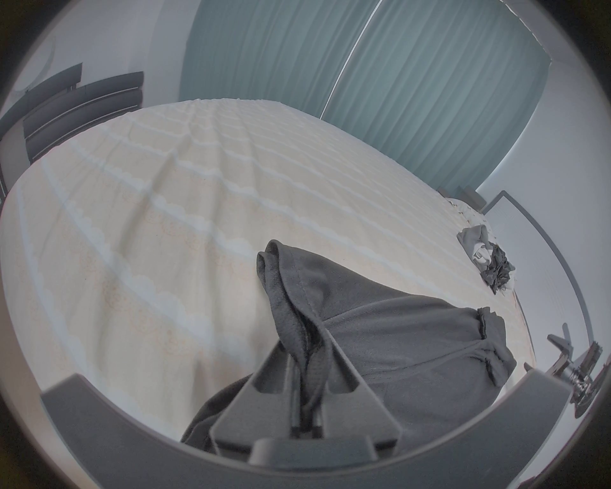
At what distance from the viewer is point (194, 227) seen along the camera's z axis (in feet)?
0.450

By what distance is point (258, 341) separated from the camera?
0.103 m

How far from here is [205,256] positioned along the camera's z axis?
125 mm

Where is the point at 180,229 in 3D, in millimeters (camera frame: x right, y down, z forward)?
(-114, -14, 129)

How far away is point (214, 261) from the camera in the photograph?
0.127m

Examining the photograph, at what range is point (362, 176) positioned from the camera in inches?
16.26

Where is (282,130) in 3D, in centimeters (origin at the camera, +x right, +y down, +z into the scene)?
(-6.9, -34.8, 43.7)

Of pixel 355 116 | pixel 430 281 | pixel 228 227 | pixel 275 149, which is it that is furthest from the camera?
pixel 355 116

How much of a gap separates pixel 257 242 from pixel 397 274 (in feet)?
0.621

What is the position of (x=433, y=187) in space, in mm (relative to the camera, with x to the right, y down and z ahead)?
(1306, -578, 1362)

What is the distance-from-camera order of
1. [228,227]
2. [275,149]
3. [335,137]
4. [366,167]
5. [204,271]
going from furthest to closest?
[335,137], [366,167], [275,149], [228,227], [204,271]

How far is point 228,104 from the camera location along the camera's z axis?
0.495m

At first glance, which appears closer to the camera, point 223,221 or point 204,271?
point 204,271

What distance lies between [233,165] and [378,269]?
0.819ft

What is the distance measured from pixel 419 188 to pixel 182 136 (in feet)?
3.234

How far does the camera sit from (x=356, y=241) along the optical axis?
8.64 inches

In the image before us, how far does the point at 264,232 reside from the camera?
6.60 inches

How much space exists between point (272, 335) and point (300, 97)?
167.4 cm

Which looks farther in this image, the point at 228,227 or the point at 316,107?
the point at 316,107

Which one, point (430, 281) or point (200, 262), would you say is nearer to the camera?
point (200, 262)

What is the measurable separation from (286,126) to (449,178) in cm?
169.7

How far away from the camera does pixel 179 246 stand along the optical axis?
120 mm

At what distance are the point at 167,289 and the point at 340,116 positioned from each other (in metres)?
1.613
